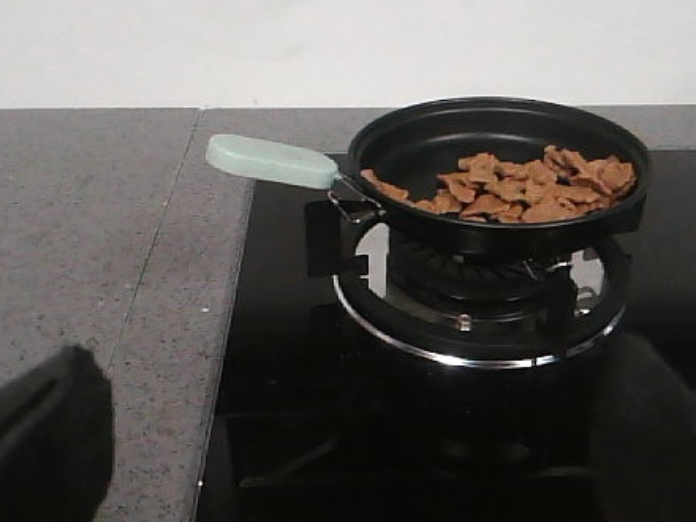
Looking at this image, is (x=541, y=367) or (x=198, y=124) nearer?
(x=541, y=367)

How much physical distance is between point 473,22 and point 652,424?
2.023 ft

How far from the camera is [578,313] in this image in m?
0.43

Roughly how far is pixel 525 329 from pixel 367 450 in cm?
11.2

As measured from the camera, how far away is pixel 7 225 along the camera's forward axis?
21.29 inches

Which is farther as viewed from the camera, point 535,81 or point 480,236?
point 535,81

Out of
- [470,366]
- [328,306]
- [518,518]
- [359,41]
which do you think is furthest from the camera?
[359,41]

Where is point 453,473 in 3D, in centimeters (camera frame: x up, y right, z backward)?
(-9.6, 4.8, -35.2)

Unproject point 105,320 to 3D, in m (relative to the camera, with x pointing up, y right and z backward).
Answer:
(-0.034, -0.139, -0.454)

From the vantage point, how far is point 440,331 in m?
0.41

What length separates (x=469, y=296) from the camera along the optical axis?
1.379 ft

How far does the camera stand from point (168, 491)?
354 millimetres

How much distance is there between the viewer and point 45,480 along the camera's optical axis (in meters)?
0.09

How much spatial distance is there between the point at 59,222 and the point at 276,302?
0.18 metres

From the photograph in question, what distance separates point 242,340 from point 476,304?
131 mm

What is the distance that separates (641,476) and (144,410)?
0.33 m

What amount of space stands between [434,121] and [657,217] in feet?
0.59

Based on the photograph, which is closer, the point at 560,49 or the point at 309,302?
the point at 309,302

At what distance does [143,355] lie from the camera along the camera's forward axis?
429 mm

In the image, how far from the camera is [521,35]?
670 millimetres

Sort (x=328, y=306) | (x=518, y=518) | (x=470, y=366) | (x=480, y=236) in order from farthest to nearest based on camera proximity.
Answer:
(x=328, y=306), (x=470, y=366), (x=480, y=236), (x=518, y=518)

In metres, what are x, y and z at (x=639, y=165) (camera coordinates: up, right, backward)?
(0.051, 0.157, -0.411)

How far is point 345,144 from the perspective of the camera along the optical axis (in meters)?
0.64
